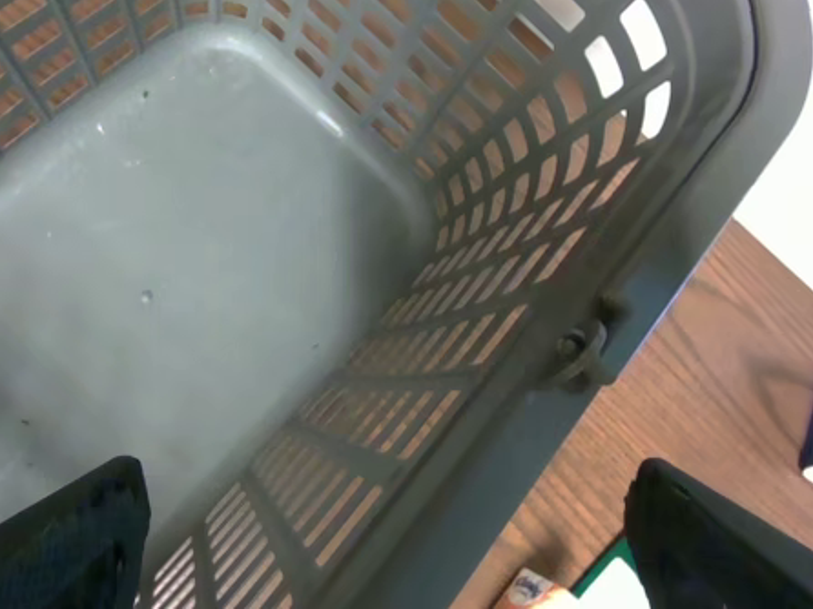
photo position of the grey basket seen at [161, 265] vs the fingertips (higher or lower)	higher
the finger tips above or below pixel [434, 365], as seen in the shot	below
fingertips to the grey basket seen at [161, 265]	12.0 inches
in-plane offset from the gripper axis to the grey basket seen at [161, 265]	left by 5.4 inches / down by 3.1 inches
